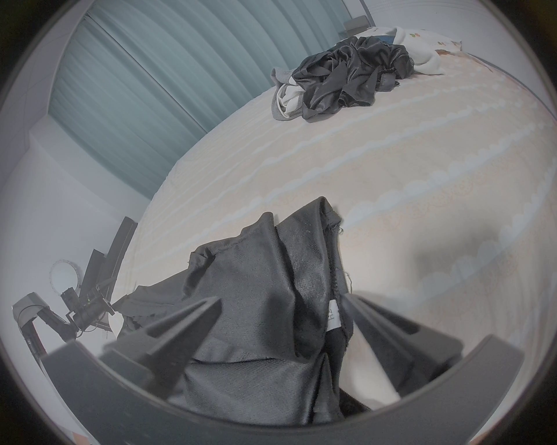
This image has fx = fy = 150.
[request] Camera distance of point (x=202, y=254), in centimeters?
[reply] ~18.2 centimeters
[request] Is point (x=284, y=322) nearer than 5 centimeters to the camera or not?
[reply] no
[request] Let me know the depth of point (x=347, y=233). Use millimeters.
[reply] ~119 millimeters
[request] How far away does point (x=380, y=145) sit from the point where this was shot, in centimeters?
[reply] ~14.1 centimeters
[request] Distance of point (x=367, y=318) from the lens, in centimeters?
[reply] ~6.3 centimeters
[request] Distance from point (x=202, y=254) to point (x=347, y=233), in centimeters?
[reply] ~17.2 centimeters
